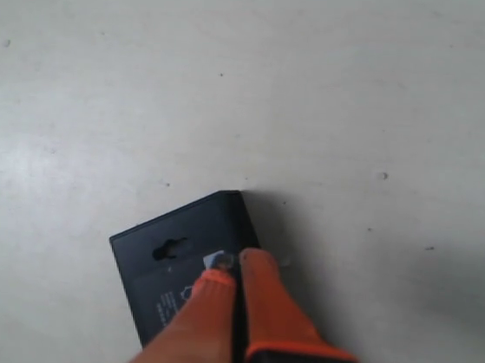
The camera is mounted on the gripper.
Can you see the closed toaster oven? no
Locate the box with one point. [175, 257]
